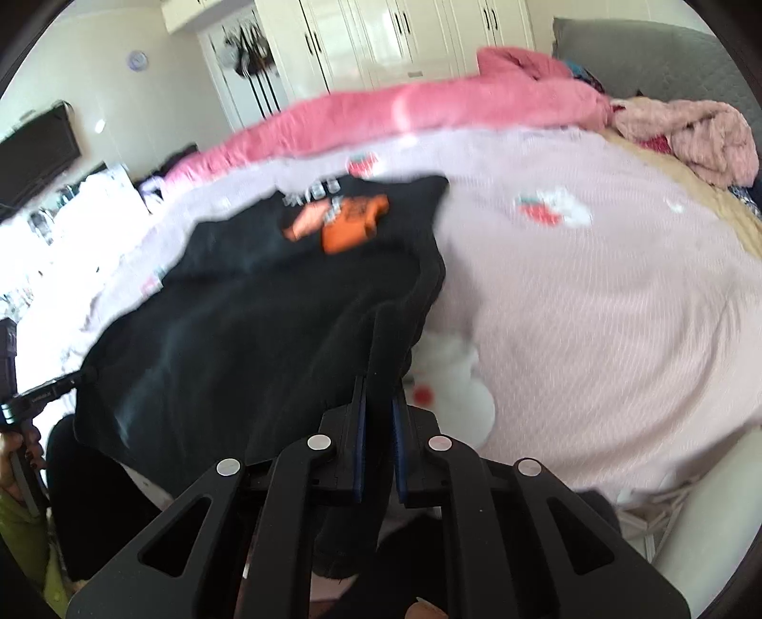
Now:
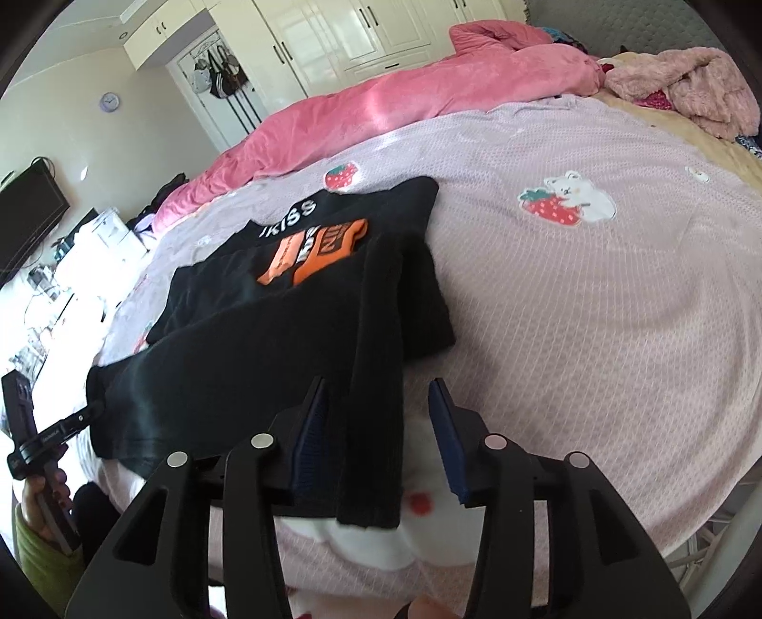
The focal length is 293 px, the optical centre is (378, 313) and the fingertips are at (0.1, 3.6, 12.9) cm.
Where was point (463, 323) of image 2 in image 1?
[457, 274]
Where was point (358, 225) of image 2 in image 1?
[382, 203]
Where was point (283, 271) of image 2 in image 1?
[311, 232]
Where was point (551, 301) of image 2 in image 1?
[528, 270]
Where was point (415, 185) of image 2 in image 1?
[429, 180]
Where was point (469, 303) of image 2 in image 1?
[463, 263]
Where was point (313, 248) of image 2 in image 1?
[340, 217]
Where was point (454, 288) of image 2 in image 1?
[453, 253]
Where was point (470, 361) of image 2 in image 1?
[462, 297]
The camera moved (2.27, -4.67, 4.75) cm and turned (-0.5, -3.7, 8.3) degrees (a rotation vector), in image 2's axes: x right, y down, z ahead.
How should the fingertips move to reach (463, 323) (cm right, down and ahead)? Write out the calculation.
Same point in image 1: (457, 274)
Lens distortion: small
Corrected for the turn = (457, 274) rotated by (0.5, 3.7, -8.3) degrees = (471, 258)
Parallax in y = 258 − 323 = -65 px
Pixels from centre = 258 − 313 = -55 px
Depth = (focal length × move down − pixels from centre × move ahead) / parallax = (293 × (-4.67) − (-55) × 4.75) / (-65) = (-1368.31 − (-261.25)) / (-65) = -1107.06 / (-65) = 17.0 cm
Right of the camera = (x − centre x) × depth / focal length = (463 − 378) × 17.0 / 293 = 4.9 cm
Down from the camera = (y − centre y) × depth / focal length = (323 − 313) × 17.0 / 293 = 0.6 cm
Offset = (right, down, depth) − fingertips = (4.9, 0.6, 17.0) − (0.1, 3.6, 12.9) = (4.8, -3.0, 4.1) cm
Would closing now pinch that exact spot? no
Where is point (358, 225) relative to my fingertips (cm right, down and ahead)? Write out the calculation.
Same point in image 1: (382, 203)
Lens distortion: too large to triangulate
Depth by eye ≈ 25.7 cm
Right of the camera ≈ -1.8 cm
Down from the camera ≈ -8.0 cm
Offset = (right, down, depth) − fingertips = (-1.8, -8.0, 25.7) − (0.1, 3.6, 12.9) = (-1.9, -11.6, 12.8) cm
Would closing now pinch that exact spot? no
